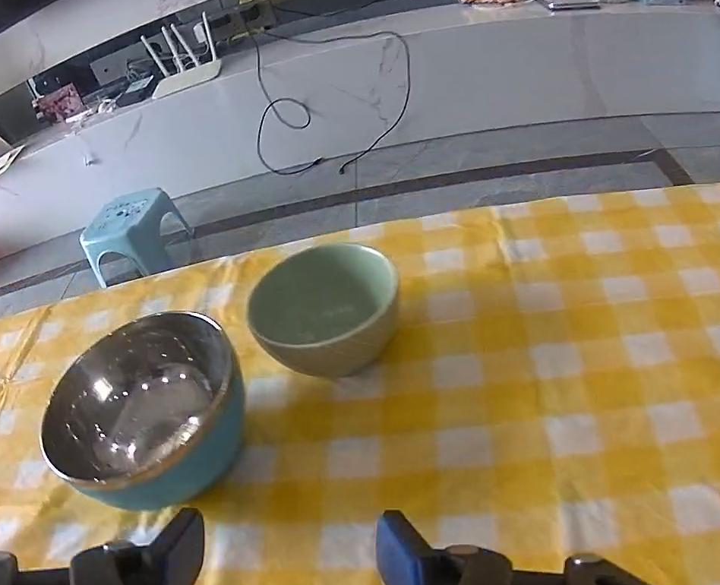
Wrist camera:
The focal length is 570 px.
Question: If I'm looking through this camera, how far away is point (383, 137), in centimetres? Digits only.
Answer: 150.0

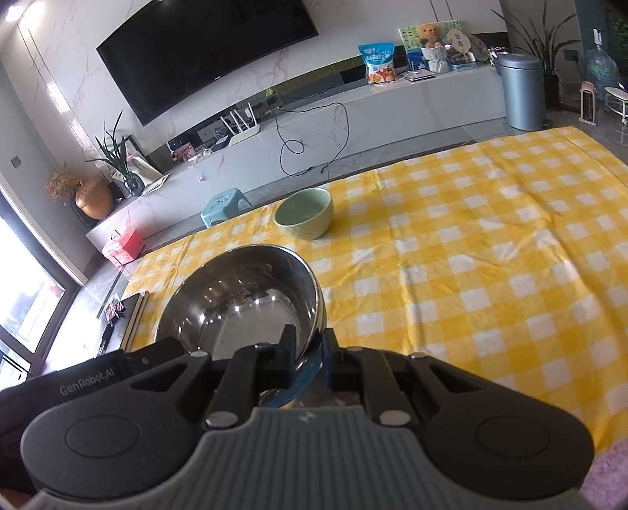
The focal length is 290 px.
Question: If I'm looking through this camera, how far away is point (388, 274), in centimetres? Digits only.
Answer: 37.6

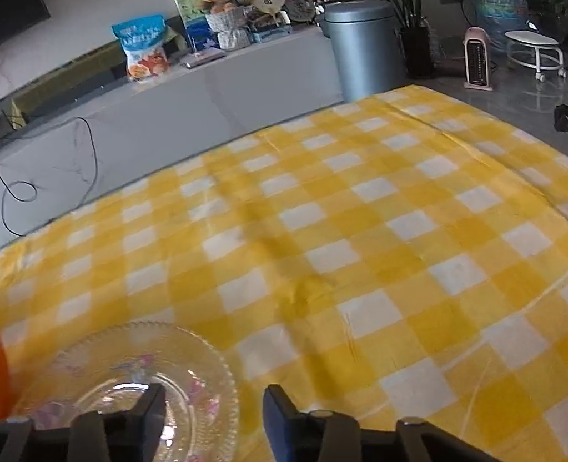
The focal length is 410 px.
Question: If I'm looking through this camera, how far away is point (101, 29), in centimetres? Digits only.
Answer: 137.6

